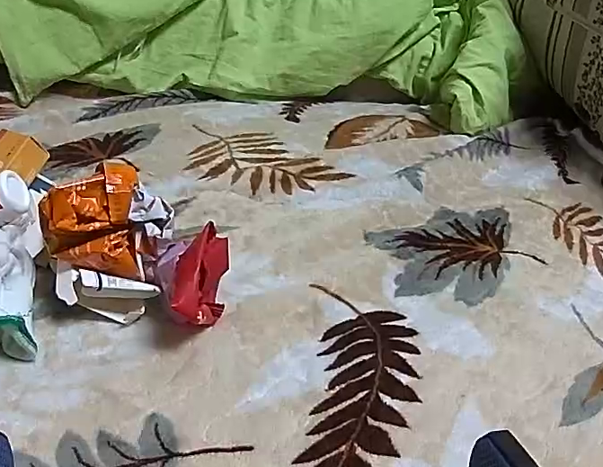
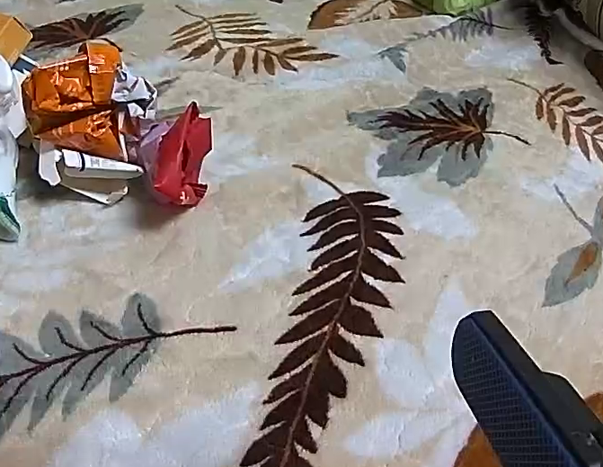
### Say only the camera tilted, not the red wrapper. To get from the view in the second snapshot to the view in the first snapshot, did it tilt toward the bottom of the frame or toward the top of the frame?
Toward the top of the frame

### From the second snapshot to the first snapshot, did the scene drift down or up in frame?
Down

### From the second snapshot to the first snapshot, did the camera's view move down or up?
Up

